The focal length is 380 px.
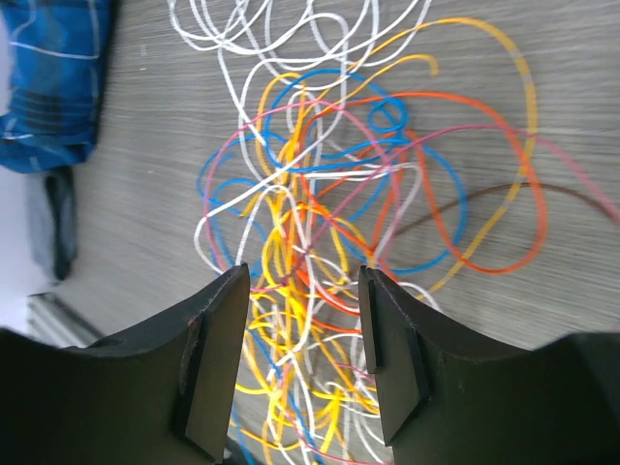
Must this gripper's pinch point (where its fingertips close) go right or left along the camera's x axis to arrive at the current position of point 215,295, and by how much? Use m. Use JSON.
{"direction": "left", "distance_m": 0.025}

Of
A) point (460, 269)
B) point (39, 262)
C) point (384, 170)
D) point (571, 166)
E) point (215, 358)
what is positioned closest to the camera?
point (215, 358)

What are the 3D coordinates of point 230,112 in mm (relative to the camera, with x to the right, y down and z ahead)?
(-65, -96, 304)

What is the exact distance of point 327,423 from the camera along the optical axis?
26.2 cm

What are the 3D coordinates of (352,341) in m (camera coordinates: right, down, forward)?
(0.027, 0.072, 0.249)

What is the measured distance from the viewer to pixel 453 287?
0.207 m

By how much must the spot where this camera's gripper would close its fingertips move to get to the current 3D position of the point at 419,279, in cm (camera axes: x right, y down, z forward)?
(6.5, 0.9, 6.9)

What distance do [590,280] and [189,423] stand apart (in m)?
0.178

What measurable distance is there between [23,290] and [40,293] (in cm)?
2.3

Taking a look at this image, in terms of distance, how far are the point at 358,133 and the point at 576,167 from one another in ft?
0.380

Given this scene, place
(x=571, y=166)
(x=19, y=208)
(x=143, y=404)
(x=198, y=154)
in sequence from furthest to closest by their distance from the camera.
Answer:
(x=19, y=208)
(x=198, y=154)
(x=571, y=166)
(x=143, y=404)

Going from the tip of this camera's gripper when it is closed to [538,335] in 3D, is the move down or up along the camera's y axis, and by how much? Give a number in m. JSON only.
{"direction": "down", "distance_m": 0.033}

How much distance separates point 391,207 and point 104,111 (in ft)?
1.215

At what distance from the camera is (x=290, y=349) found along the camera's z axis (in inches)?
10.70

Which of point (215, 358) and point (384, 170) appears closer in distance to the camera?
point (215, 358)

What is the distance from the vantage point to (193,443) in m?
0.084

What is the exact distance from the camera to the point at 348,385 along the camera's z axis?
0.245 m

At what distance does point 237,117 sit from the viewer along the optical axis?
29.9 centimetres

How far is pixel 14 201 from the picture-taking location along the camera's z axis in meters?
0.574

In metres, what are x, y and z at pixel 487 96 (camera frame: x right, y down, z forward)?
(0.089, -0.068, 0.189)

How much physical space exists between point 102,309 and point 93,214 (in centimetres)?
11.9

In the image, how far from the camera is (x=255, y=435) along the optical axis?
1.033ft

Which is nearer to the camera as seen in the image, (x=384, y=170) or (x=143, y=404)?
(x=143, y=404)

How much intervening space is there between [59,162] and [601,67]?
1.718 ft

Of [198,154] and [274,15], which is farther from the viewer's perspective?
[198,154]

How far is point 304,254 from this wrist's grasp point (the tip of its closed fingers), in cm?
11.2

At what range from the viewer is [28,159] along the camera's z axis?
1.471ft
